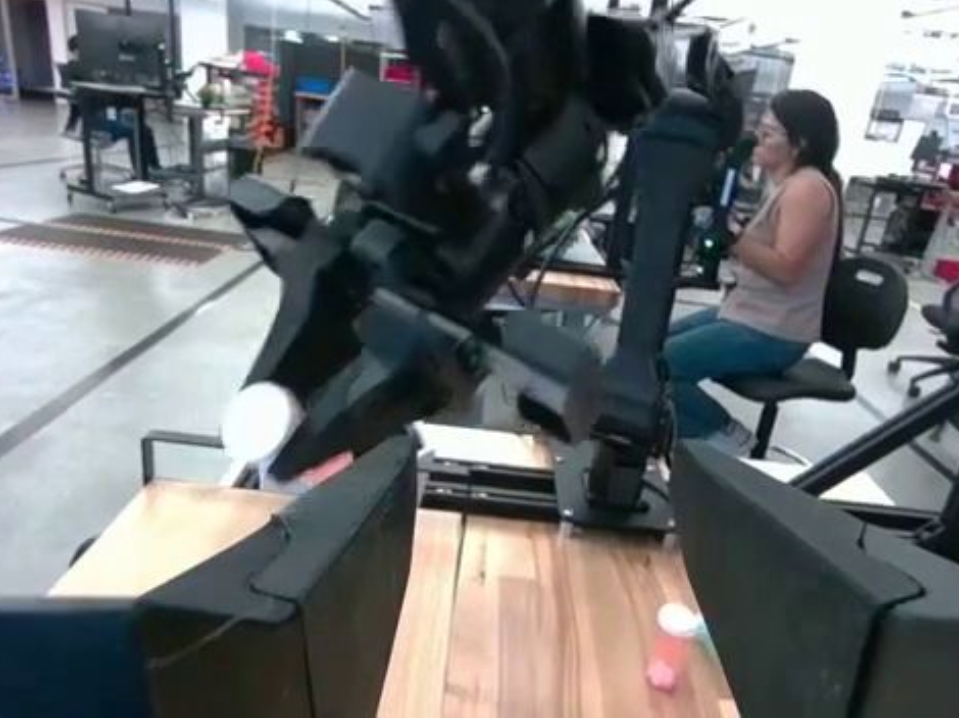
How far is the fingertip position from the pink bottle, in mm?

421 mm

